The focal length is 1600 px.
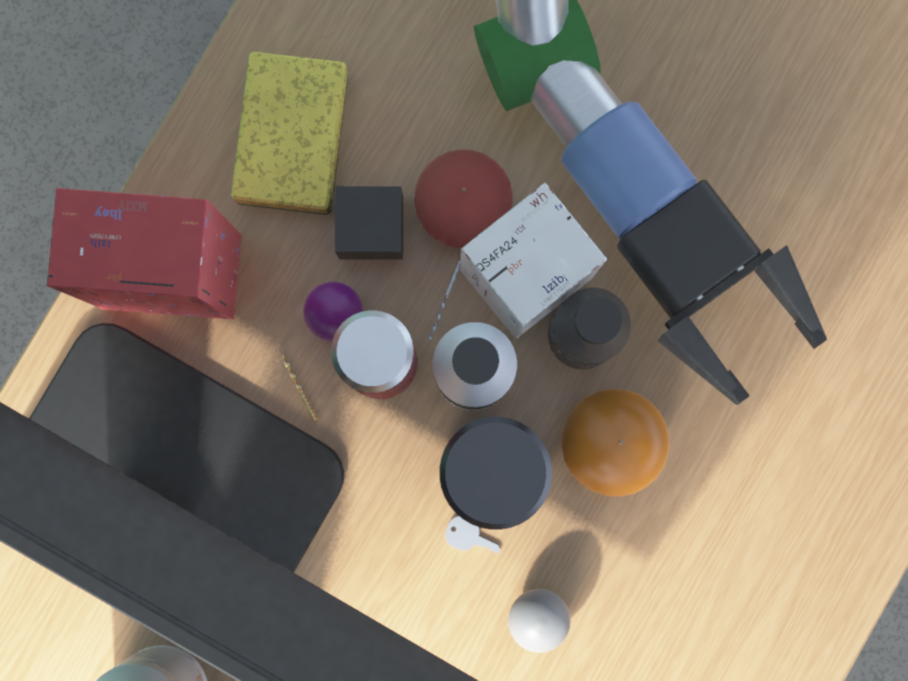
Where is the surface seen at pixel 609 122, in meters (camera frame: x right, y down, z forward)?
(0.103, -0.145, 1.060)

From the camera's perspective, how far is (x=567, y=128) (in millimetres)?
1078

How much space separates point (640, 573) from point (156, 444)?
0.359 meters

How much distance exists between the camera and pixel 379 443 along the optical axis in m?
1.154

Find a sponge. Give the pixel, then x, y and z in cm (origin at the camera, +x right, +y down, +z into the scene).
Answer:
(289, 133), at (-11.7, -14.7, 114.1)

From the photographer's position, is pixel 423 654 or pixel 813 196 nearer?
pixel 423 654

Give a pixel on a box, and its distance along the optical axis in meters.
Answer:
(144,253), 0.999 meters

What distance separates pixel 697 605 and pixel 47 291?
0.990 metres

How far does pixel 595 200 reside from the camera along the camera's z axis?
3.536ft

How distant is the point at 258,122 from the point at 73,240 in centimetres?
19.6

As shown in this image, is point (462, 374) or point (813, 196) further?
point (813, 196)

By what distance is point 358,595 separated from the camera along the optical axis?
1.146m

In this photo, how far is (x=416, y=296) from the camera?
1.161m

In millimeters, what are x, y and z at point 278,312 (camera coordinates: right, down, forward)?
(-127, -20, 1161)

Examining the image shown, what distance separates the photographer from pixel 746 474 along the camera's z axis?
115.3cm

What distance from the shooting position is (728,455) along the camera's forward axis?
1153 millimetres

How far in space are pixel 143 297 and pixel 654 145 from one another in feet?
1.149

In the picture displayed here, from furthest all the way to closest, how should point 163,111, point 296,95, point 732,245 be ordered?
point 163,111, point 296,95, point 732,245

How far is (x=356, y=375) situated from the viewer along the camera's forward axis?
1.023 m
